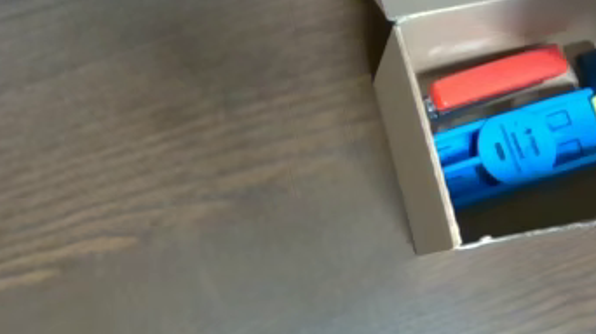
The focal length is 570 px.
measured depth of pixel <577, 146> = 407 mm
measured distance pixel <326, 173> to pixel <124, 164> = 149 mm
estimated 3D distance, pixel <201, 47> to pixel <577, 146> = 286 mm
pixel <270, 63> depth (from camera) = 431 mm
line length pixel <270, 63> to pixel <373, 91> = 80 mm
